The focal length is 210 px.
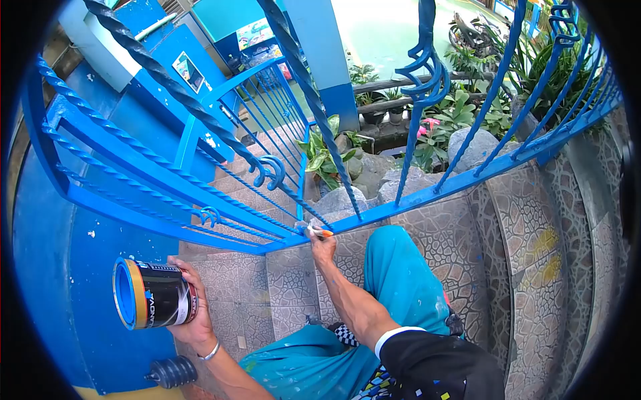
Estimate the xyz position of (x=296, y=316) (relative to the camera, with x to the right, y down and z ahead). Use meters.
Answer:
(-0.133, 0.621, 0.895)

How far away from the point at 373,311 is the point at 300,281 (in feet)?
2.120

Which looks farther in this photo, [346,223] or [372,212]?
[346,223]

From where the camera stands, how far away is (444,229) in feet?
1.947

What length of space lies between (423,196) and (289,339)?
0.563m

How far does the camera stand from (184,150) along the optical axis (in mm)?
419

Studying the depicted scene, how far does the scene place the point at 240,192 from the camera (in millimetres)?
1877

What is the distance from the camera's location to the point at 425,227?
24.06 inches

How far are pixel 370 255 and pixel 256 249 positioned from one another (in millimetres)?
665

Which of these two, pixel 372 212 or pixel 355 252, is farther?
pixel 355 252

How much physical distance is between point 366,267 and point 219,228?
1.445 m

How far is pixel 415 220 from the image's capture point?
632 mm

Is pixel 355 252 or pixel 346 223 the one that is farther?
pixel 355 252

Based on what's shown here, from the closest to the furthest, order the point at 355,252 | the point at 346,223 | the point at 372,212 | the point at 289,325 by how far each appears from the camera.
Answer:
the point at 372,212
the point at 346,223
the point at 355,252
the point at 289,325

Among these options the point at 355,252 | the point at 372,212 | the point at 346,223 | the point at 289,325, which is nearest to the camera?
the point at 372,212

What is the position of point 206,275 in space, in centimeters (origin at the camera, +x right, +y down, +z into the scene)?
(-89.9, 63.1, 130.6)

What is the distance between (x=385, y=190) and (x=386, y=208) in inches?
4.90

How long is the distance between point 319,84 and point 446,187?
1691mm

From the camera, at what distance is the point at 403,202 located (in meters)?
0.557

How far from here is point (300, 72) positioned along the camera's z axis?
3457 millimetres

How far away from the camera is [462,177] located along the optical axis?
452 millimetres

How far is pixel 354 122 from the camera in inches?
87.53

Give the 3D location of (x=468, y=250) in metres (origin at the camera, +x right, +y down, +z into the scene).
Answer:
(0.487, 0.190, 0.541)
